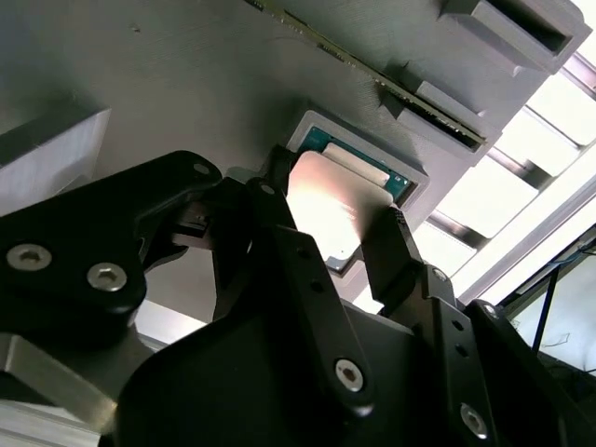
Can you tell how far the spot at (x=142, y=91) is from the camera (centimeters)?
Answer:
14.2 centimeters
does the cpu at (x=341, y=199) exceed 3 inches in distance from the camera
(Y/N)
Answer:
Y
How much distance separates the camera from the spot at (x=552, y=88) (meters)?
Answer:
0.145 meters
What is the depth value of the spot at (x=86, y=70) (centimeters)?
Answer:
13.8 centimeters
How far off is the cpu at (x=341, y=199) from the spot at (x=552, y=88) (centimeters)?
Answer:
9.5 centimeters
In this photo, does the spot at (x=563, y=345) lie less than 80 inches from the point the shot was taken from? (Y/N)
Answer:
Y
